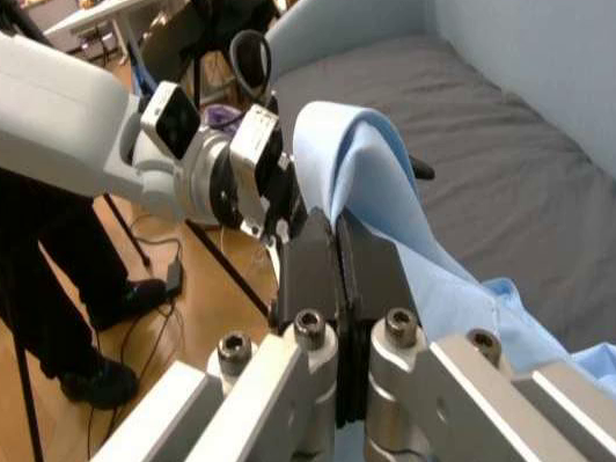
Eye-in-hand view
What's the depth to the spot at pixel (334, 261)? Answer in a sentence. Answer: The spot at pixel (334, 261) sits 11.5 cm from the camera.
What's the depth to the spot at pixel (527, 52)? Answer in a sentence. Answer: The spot at pixel (527, 52) sits 86.9 cm from the camera.
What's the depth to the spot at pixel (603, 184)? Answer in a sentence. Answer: The spot at pixel (603, 184) sits 64.9 cm from the camera.
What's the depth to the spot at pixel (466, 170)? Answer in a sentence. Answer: The spot at pixel (466, 170) sits 67.6 cm from the camera.
